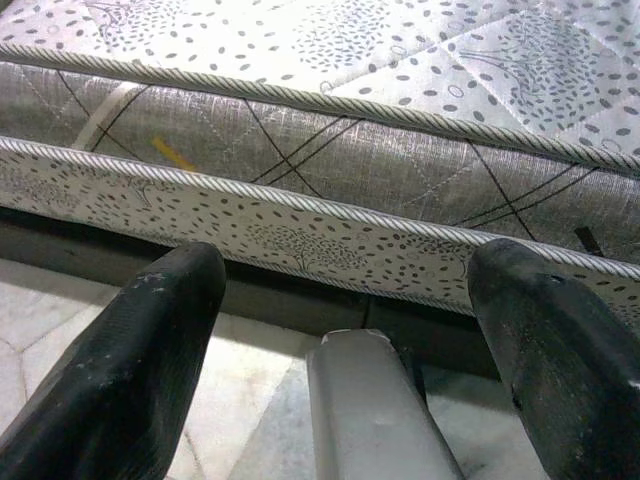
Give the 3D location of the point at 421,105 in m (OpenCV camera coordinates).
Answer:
(0.060, -0.083, 0.248)

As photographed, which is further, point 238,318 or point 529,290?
point 238,318

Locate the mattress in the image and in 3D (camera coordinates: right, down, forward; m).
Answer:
[331, 161], at (0.005, -0.051, 0.257)

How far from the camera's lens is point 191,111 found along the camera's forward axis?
262 mm

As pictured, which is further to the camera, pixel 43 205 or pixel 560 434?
pixel 43 205

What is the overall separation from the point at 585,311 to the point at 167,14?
331 mm

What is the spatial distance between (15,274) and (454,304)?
65.8 cm

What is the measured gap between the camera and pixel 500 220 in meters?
0.255

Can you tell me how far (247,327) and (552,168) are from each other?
0.465 metres

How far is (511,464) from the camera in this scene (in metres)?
0.514

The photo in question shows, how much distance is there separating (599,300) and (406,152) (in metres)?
0.185

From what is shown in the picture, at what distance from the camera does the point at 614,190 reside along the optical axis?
0.229 metres

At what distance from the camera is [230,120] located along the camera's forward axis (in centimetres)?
25.9

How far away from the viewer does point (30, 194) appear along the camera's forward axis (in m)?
0.411

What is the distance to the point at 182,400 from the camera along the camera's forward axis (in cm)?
7.4

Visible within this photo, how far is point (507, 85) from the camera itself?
0.260m

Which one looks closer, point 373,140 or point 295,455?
point 373,140

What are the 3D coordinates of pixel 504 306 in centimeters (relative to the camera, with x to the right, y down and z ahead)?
(3.7, 1.3, 8.2)
